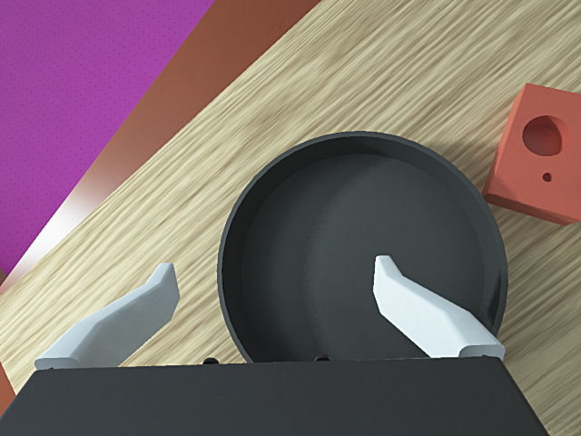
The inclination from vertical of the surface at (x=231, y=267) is 3 deg.
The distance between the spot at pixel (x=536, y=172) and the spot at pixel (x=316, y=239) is 5 inches.
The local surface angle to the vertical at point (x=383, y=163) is 90 deg.
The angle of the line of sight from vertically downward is 17 deg.
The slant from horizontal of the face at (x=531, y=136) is 0 deg.
